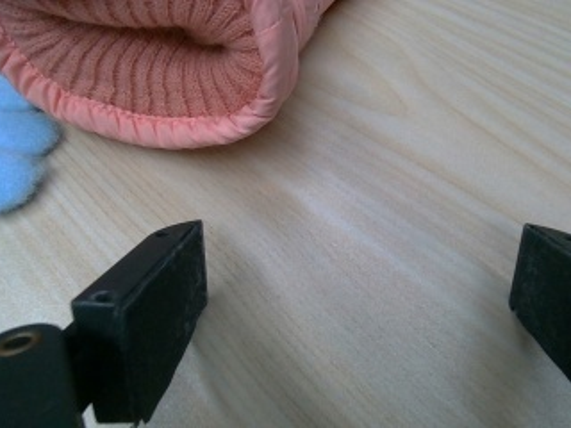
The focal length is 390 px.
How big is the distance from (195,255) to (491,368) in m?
0.077

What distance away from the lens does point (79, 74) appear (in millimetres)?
116

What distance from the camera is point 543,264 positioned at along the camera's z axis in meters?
0.075

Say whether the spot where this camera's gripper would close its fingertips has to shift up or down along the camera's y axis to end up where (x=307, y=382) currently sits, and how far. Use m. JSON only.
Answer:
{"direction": "down", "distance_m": 0.033}

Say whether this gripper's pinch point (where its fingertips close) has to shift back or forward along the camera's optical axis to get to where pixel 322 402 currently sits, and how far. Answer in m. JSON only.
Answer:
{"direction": "back", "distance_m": 0.019}

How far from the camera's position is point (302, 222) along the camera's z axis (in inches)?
4.52

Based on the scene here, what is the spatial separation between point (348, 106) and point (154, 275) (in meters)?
0.093

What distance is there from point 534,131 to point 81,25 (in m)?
0.141

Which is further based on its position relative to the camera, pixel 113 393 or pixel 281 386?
pixel 281 386

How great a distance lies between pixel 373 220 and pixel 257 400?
5.8 cm

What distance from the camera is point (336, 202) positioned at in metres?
0.117

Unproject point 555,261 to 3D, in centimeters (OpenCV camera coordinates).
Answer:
(5.3, 0.9, 7.2)

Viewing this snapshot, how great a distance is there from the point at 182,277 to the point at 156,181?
0.055 metres

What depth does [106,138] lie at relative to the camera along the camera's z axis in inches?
5.28

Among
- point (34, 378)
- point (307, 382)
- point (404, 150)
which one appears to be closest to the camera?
point (34, 378)

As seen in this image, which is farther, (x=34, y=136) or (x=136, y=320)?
(x=34, y=136)

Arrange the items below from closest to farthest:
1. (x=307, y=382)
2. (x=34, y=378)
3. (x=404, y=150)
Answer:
(x=34, y=378)
(x=307, y=382)
(x=404, y=150)

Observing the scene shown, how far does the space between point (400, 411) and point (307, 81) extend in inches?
4.36

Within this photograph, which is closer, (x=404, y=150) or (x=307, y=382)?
(x=307, y=382)

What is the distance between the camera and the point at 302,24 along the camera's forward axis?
0.375 feet

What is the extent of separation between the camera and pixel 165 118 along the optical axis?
11.5 cm

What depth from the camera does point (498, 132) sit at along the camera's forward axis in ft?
0.409

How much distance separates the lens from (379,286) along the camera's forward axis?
0.341ft

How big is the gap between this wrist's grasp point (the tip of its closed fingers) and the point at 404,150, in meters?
0.038

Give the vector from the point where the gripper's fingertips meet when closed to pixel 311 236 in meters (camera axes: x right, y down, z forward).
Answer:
(-0.011, -0.002, 0.001)

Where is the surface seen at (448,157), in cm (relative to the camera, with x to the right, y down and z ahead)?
(5.3, -1.8, 12.2)

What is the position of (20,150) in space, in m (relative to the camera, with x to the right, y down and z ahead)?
(-0.081, -0.019, 0.125)
